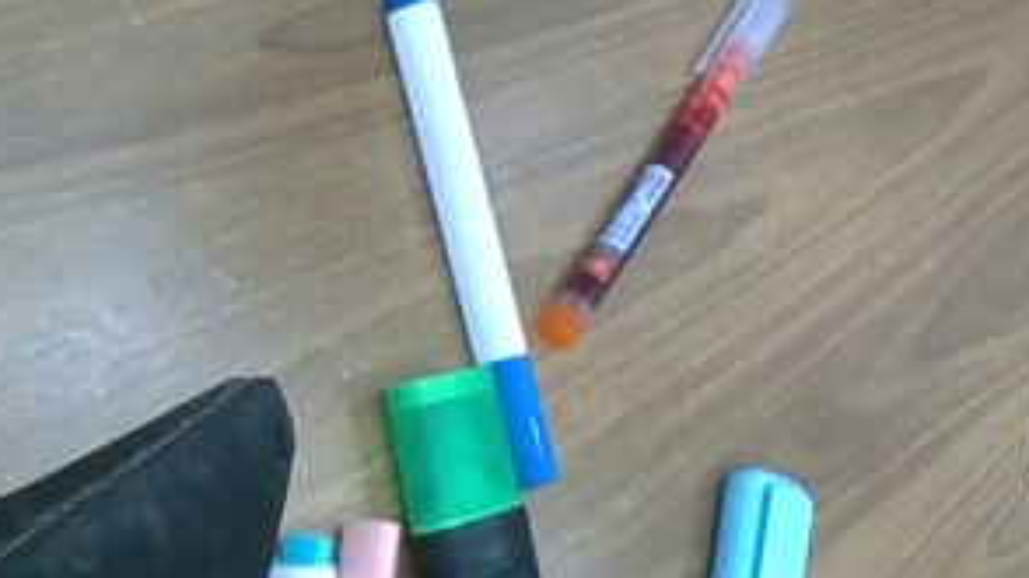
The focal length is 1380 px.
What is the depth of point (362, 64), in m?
0.323
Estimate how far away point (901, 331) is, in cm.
42.8
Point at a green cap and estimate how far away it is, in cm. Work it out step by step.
Pixel: (453, 457)
Edges: (434, 375), (467, 522)
Apparent span = √((467 − 434)² + (522 − 375)²) = 151 px
Physical span ≈ 3.2 cm
Distance from the camera = focal length × physical span / apparent span = 1380 × 3.2 / 151 = 29.2 cm
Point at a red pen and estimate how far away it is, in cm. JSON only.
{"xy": [757, 12], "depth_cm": 41.0}
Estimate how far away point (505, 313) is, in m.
0.320
